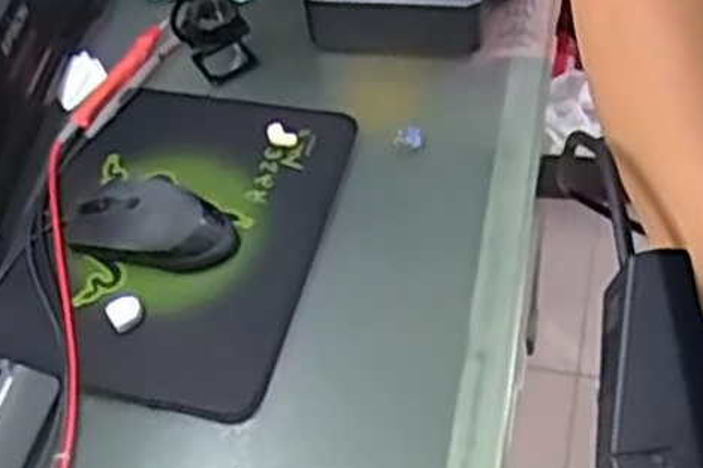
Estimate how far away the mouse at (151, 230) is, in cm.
67.1
